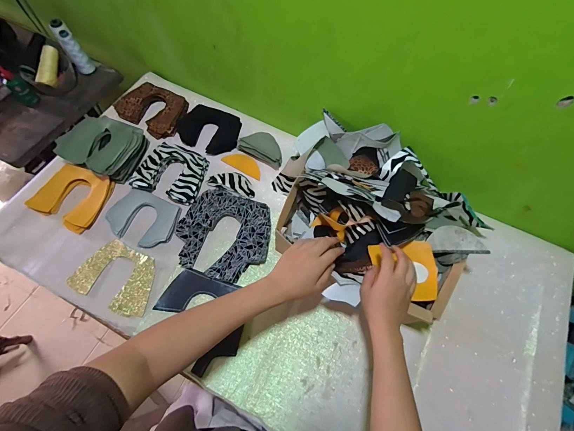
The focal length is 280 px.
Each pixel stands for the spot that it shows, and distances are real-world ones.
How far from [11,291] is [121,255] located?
1066mm

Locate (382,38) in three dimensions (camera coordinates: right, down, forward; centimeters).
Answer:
(15.8, -29.4, 46.8)

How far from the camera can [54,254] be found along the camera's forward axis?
612 millimetres

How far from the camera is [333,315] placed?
1.880 ft

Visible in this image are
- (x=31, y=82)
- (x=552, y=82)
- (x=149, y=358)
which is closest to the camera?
(x=149, y=358)

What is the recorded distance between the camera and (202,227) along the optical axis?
625 mm

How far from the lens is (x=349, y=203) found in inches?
21.43

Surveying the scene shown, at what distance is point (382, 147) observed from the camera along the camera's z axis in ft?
1.930

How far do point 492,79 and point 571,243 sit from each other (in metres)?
0.475

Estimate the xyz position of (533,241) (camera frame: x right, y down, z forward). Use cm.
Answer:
(54.9, 5.8, 62.8)

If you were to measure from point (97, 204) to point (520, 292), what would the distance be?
0.944 meters

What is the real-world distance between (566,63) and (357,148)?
323mm

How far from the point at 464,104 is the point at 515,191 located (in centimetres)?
24.0

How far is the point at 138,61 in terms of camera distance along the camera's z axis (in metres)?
0.829

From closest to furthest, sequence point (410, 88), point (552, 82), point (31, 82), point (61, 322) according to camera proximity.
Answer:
1. point (552, 82)
2. point (410, 88)
3. point (31, 82)
4. point (61, 322)

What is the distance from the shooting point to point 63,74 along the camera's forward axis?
78.5 cm

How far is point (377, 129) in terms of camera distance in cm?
58.9

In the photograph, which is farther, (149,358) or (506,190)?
(506,190)

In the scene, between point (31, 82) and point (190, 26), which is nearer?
point (190, 26)

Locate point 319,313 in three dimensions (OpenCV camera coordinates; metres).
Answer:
(0.066, 0.200, 0.576)

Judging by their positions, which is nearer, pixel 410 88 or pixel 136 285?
pixel 410 88

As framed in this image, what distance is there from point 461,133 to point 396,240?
24.2 centimetres

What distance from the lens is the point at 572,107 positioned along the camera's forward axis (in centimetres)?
42.0
